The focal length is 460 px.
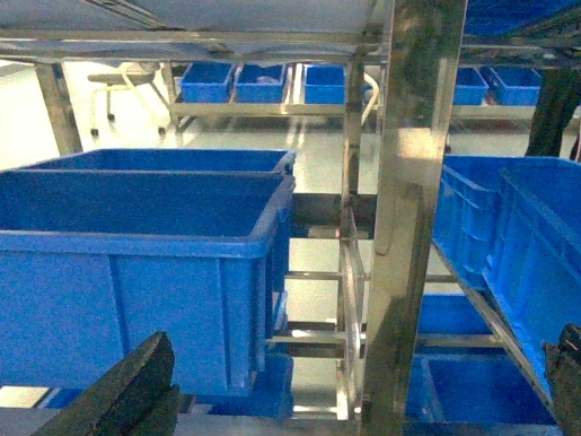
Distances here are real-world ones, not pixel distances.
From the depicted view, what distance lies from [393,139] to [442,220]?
642mm

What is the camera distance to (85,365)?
0.46 meters

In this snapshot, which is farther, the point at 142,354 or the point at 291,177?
the point at 291,177

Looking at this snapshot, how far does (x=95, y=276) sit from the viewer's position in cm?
42.3

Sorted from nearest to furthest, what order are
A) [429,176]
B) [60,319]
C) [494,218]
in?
[429,176], [60,319], [494,218]

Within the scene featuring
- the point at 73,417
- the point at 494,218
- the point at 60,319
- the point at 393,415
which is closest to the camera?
the point at 73,417

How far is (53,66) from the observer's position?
1.02 metres

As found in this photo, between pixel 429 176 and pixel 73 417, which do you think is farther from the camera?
pixel 429 176

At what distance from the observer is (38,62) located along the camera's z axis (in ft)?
3.19

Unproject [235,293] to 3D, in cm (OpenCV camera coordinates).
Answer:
(-5.0, 6.9, 41.8)

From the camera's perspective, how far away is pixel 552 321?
0.44m

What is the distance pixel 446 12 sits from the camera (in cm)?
22.5

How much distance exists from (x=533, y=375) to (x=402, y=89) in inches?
17.05

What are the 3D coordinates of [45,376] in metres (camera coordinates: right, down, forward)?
(-0.248, 0.162, 0.469)

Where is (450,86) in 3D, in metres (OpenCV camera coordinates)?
(0.086, -0.070, 0.241)

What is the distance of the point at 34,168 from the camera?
84.4cm

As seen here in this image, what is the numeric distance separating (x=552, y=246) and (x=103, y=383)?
1.517ft

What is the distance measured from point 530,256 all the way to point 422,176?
12.15 inches

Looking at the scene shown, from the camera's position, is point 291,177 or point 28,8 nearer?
point 28,8

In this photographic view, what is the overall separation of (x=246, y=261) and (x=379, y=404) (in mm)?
166

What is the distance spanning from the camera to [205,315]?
42.4 cm

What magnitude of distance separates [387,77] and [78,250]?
30.5 cm

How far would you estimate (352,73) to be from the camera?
974mm
